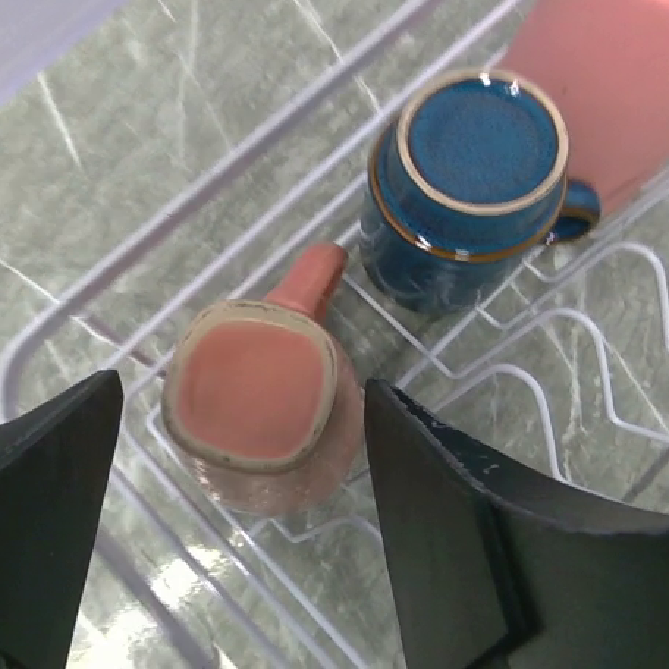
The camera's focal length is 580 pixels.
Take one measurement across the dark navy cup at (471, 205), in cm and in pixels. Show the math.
Actual size ≈ 6.3 cm
Edges: (406, 104), (512, 268)
Size in the image = √((512 - 406)² + (268 - 104)²) = 195 px
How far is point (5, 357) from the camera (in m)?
0.273
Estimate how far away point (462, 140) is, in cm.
17.3
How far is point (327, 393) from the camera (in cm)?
14.1
